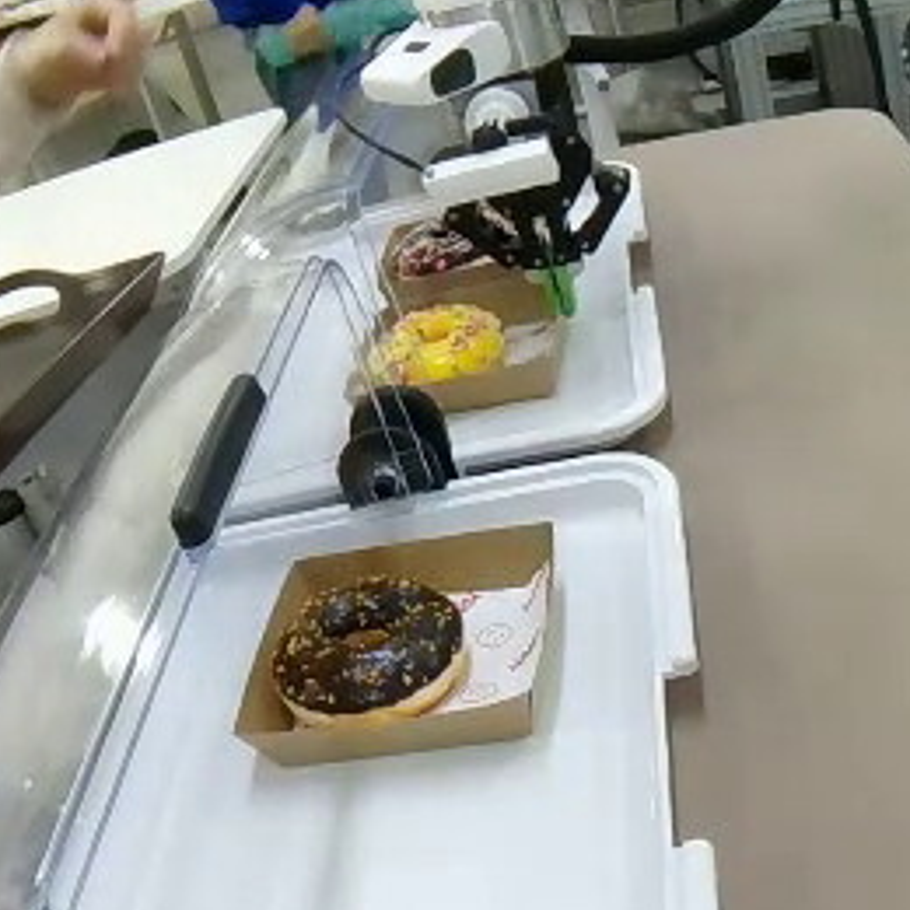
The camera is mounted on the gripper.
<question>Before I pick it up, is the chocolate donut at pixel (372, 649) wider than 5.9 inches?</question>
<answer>no</answer>
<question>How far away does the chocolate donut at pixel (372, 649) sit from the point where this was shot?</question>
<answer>23.1 inches</answer>
